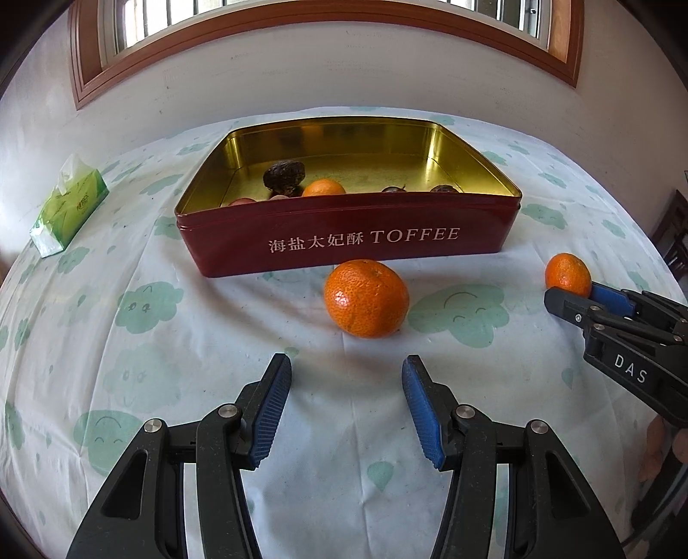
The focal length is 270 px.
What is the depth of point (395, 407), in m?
0.114
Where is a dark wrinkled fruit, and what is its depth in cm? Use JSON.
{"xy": [283, 177], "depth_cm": 20.7}
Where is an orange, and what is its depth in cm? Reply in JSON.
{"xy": [366, 297], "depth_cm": 11.7}
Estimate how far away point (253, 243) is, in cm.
14.8
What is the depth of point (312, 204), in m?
0.135
